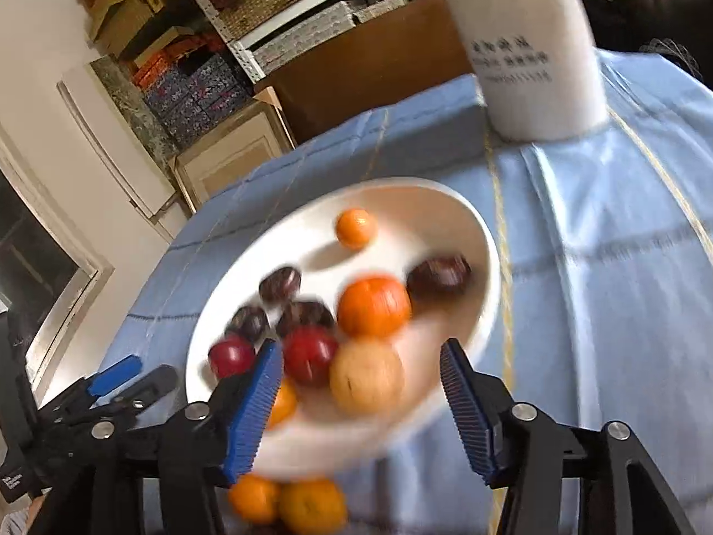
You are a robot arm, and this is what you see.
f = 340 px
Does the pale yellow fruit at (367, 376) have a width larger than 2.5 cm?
Yes
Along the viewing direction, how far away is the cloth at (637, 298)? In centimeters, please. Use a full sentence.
The depth of the cloth at (637, 298) is 15.3 cm.
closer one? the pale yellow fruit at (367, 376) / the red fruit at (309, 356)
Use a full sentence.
Of the pale yellow fruit at (367, 376) and the red fruit at (309, 356), the shallower in depth is the pale yellow fruit.
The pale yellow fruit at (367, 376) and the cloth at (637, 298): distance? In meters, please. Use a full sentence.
The distance separating the pale yellow fruit at (367, 376) and the cloth at (637, 298) is roughly 0.166 m.
